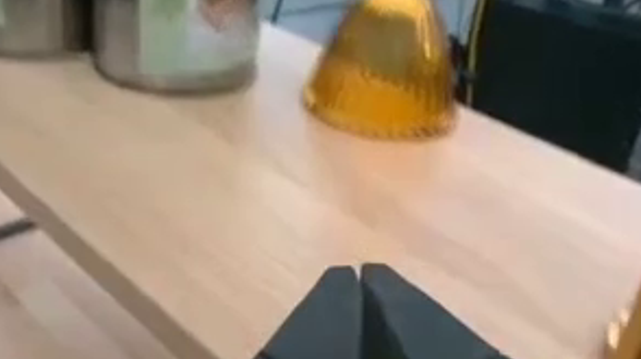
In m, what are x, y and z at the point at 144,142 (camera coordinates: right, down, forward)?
(-0.066, -0.014, 0.264)

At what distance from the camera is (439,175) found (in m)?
0.27

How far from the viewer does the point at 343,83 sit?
11.83 inches

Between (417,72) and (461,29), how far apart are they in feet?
10.16

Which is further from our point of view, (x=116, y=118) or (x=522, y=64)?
(x=522, y=64)

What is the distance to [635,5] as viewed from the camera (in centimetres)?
297.3

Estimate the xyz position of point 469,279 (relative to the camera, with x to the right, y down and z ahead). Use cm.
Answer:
(4.5, 3.0, 21.6)

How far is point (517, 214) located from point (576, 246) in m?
0.02

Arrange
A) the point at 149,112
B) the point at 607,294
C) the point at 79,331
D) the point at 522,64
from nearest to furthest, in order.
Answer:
the point at 607,294
the point at 149,112
the point at 79,331
the point at 522,64

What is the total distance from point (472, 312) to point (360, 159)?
91 mm

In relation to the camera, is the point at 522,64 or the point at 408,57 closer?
the point at 408,57

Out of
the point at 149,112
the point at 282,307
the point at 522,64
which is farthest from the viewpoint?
the point at 522,64

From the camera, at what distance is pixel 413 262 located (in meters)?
0.22

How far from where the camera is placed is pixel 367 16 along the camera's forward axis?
0.30 metres

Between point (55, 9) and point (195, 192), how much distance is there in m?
0.13

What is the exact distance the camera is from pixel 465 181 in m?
0.27

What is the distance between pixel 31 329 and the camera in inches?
14.63

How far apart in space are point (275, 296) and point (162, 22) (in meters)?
0.14

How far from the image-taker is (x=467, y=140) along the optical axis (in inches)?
12.03

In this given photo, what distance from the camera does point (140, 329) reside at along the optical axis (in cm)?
38.4

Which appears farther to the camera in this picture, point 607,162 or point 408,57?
point 607,162

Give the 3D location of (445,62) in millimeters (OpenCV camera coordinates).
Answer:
(53, -50, 304)
